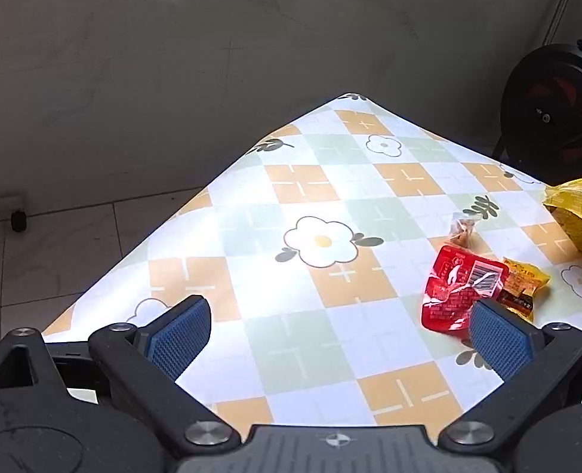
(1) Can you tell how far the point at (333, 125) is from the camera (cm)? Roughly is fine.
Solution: I'd say 49 centimeters.
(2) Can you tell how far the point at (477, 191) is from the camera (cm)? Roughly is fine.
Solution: I'd say 43 centimeters.
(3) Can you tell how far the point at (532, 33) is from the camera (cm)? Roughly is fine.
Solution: I'd say 126 centimeters.
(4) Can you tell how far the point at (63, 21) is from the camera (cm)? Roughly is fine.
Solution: I'd say 75 centimeters.
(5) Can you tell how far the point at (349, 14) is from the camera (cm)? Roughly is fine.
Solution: I'd say 100 centimeters.
